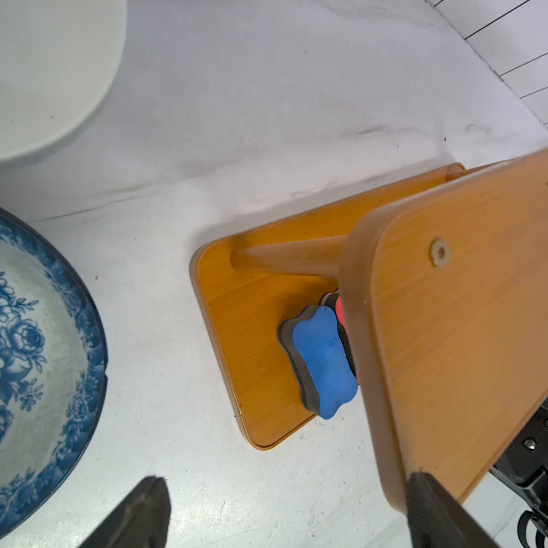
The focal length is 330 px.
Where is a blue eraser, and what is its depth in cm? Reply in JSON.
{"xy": [309, 337], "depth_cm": 21.6}
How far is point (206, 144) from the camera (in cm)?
20.2
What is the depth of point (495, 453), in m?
0.123
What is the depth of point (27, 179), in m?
0.157
